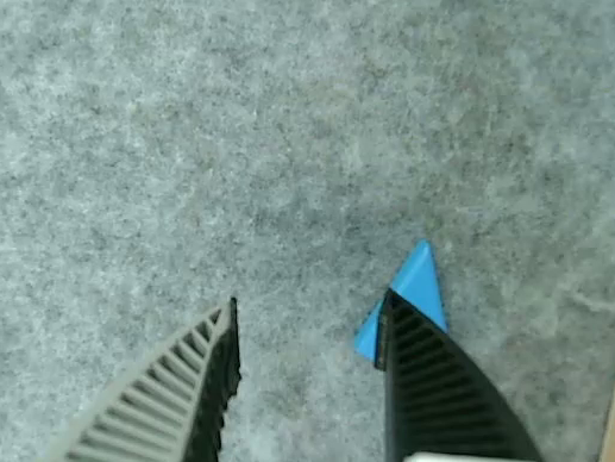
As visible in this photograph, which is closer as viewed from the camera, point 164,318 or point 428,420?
point 428,420

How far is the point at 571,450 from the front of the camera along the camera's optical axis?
0.157 meters

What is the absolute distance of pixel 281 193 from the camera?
140 mm

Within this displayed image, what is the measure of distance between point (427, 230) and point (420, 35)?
50 mm

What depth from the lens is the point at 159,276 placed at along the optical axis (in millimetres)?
138

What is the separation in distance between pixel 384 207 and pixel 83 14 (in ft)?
0.290

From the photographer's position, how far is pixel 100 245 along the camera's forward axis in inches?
5.35

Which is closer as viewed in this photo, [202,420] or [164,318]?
[202,420]

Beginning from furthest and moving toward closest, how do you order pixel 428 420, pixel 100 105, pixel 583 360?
pixel 583 360 → pixel 100 105 → pixel 428 420

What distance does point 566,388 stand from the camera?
154mm

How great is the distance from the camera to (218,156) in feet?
0.449

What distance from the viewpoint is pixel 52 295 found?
0.136 m

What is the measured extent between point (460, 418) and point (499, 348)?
0.069 meters

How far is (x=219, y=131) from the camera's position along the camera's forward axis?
0.136 meters

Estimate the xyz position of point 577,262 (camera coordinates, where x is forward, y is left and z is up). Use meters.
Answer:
(0.151, -0.073, -0.009)

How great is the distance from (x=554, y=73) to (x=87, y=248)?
0.423ft

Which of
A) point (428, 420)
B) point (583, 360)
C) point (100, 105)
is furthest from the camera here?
point (583, 360)

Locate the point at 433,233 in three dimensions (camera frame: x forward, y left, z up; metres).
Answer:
(0.145, -0.033, -0.001)

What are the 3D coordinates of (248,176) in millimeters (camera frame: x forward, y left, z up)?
(138, 15, 14)

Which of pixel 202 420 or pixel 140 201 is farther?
pixel 140 201

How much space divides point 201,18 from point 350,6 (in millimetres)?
37

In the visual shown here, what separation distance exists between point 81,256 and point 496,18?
4.81 inches

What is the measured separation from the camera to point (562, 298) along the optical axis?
0.151 meters
